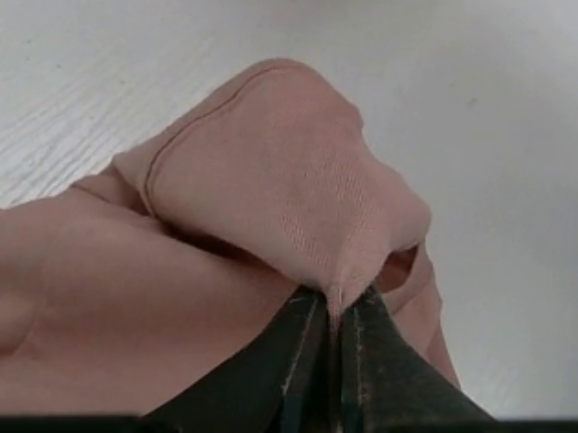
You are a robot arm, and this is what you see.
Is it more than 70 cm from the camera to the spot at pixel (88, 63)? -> No.
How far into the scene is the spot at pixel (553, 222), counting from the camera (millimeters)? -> About 369 mm.
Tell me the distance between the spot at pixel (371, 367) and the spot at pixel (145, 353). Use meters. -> Around 0.187 m.
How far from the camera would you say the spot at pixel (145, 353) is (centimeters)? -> Its depth is about 26.8 cm.
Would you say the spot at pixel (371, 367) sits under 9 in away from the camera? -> Yes.
